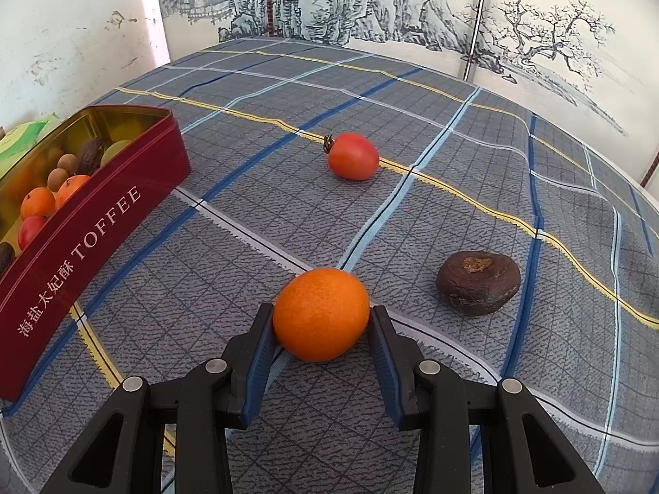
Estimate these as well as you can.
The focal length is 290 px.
In photo terms, if a rope tied to the dark brown fruit located at 478,281 is pulled leftwards, does the dark brown fruit located at 478,281 move toward the centre or away from the centre? Toward the centre.
Would pulling the dark brown fruit located at 478,281 to the left bring it closer to the centre of the photo? Yes.
Would a student be correct in claiming the camera is closer to the red fruit located at 352,156 than to the dark brown fruit located at 478,281? No.
